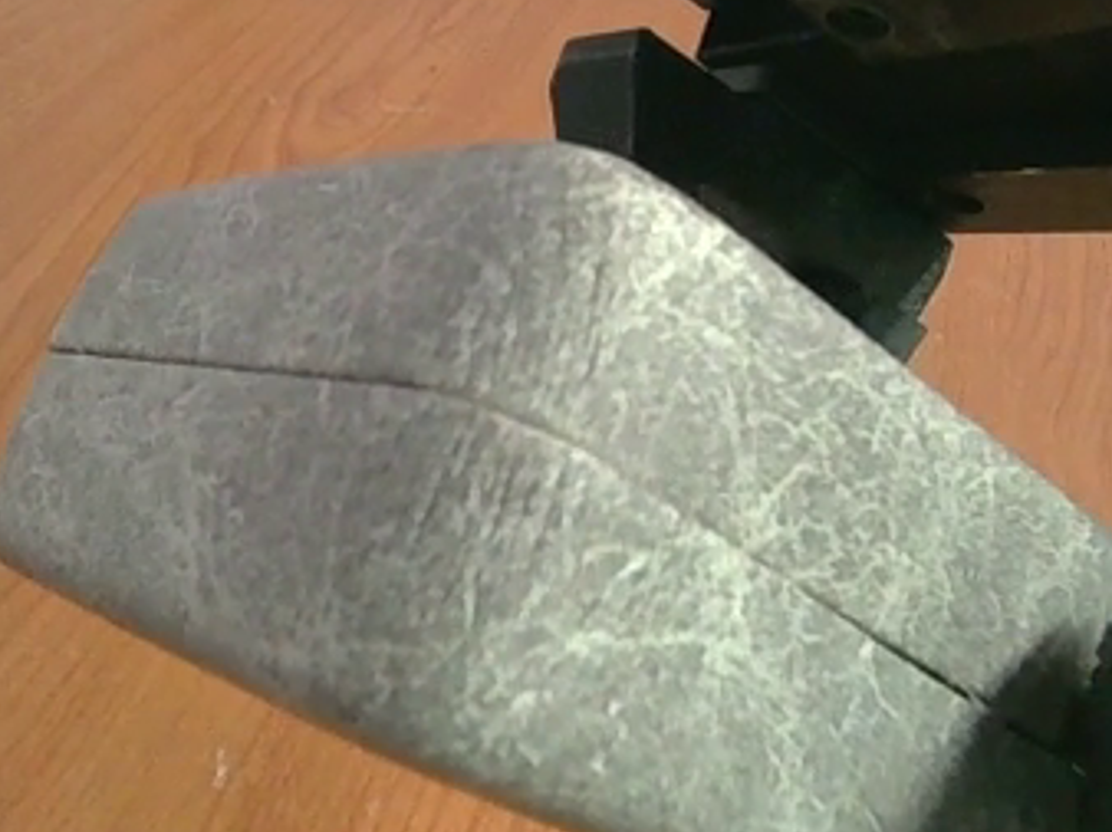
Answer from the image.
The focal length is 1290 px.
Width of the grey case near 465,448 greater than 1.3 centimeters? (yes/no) yes
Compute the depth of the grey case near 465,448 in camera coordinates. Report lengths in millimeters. 62 millimeters
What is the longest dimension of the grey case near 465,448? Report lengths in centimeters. 7.9 centimeters
